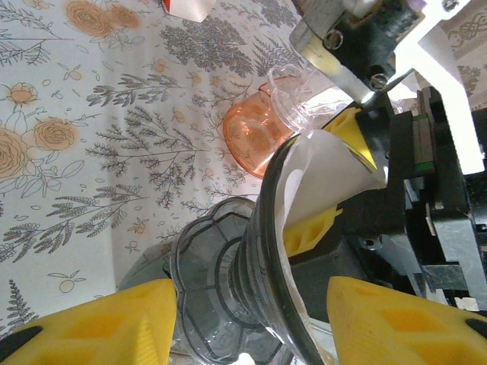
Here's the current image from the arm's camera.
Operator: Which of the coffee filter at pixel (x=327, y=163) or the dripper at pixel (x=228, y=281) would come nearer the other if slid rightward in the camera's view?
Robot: the dripper
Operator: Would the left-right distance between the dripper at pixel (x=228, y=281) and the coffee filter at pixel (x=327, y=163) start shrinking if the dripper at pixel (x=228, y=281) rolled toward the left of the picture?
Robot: no
